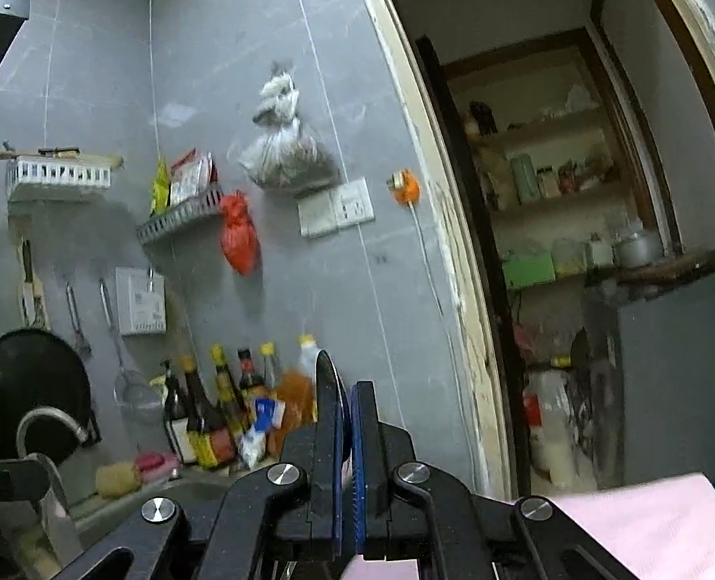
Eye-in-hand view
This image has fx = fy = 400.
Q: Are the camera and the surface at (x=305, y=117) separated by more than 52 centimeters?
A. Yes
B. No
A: A.
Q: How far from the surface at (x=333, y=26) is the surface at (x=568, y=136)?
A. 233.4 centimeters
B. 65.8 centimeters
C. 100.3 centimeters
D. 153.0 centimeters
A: D.
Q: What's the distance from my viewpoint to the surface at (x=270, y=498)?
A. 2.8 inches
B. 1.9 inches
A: A.
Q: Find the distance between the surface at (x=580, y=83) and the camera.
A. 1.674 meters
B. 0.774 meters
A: A.
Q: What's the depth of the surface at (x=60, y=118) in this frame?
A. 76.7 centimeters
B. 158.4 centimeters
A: A.
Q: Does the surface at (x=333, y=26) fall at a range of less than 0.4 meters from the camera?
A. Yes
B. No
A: B.
